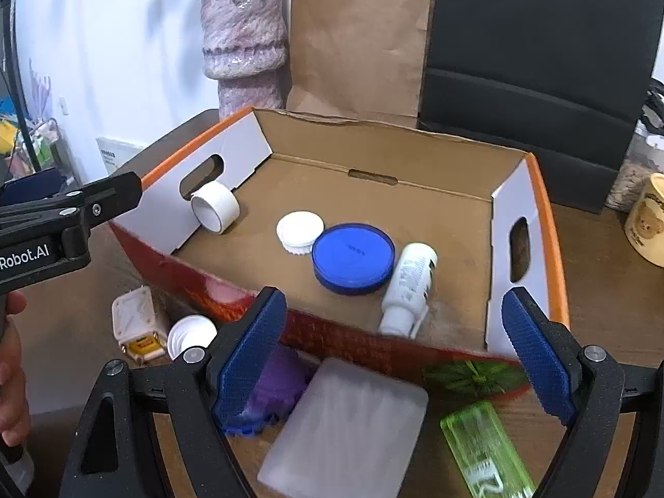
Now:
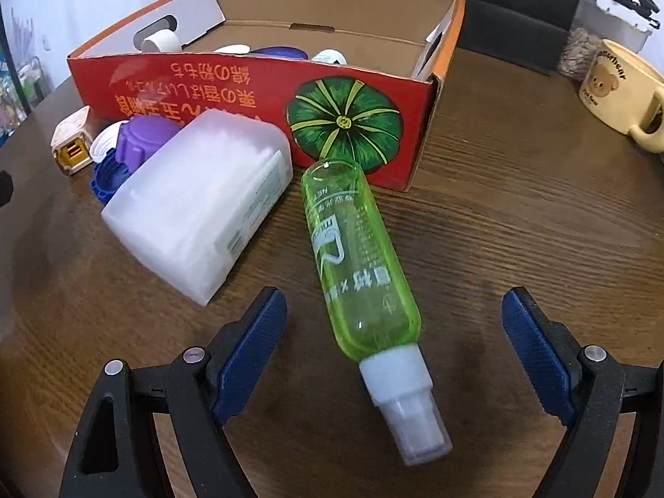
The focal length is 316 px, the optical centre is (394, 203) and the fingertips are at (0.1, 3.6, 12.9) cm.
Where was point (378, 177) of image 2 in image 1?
[497, 398]
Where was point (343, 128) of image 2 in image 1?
[475, 378]
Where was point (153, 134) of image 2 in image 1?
[272, 377]
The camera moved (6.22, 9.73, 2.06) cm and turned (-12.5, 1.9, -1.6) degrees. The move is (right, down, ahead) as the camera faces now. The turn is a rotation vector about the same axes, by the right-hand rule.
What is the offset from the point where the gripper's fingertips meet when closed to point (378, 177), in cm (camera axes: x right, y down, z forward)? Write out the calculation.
Match in image 1: (497, 398)
Lens distortion: too large to triangulate
Estimated depth: about 16.5 cm
Right of the camera = (x - centre x) * depth / focal length = (378 - 394) * 16.5 / 316 = -0.8 cm
Down from the camera = (y - centre y) * depth / focal length = (177 - 203) * 16.5 / 316 = -1.4 cm
Offset = (right, down, depth) - fingertips = (-0.8, -1.4, 16.5) - (0.1, 3.6, 12.9) = (-0.9, -5.0, 3.6) cm
Is that point where the fingertips would close? no
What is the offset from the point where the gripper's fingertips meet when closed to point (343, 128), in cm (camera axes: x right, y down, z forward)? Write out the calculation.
Match in image 1: (475, 378)
Lens distortion: too large to triangulate
Estimated depth: about 14.5 cm
Right of the camera = (x - centre x) * depth / focal length = (343 - 394) * 14.5 / 316 = -2.3 cm
Down from the camera = (y - centre y) * depth / focal length = (128 - 203) * 14.5 / 316 = -3.4 cm
Offset = (right, down, depth) - fingertips = (-2.3, -3.4, 14.5) - (0.1, 3.6, 12.9) = (-2.4, -7.0, 1.6) cm
Is that point where the fingertips would close? no
